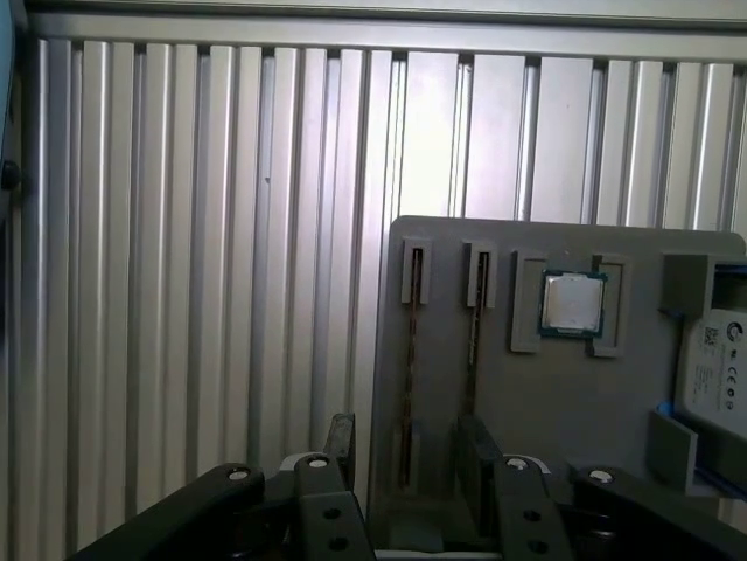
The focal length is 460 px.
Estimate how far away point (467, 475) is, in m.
0.131
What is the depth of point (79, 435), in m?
0.296
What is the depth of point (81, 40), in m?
0.283
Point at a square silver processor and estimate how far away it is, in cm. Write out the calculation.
Pixel: (572, 310)
Endpoints: (570, 332), (575, 273)
Apparent size = sqrt((575 - 570)^2 + (332 - 273)^2) = 59 px
Actual size: about 3.3 cm
Depth = focal length * actual size / apparent size = 460 * 3.3 / 59 = 25.7 cm
